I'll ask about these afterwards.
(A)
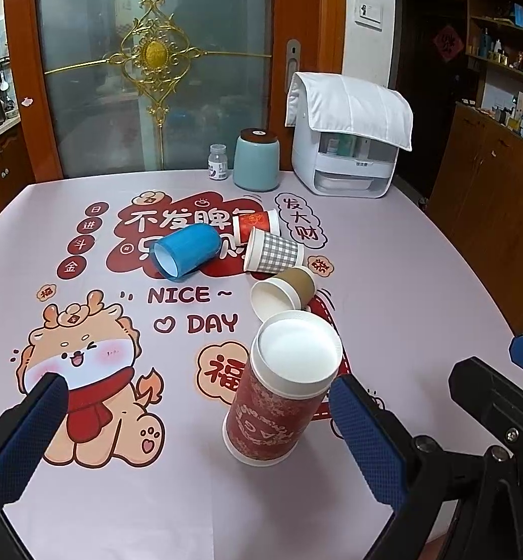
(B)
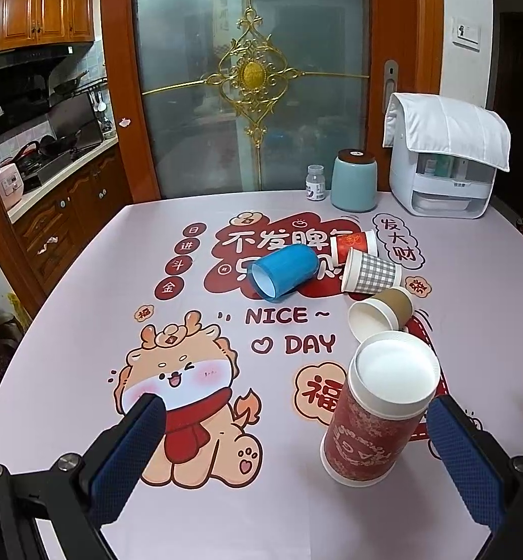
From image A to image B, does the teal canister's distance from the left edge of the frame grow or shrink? grow
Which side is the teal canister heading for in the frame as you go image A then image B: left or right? right
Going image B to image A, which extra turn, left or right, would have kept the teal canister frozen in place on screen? left
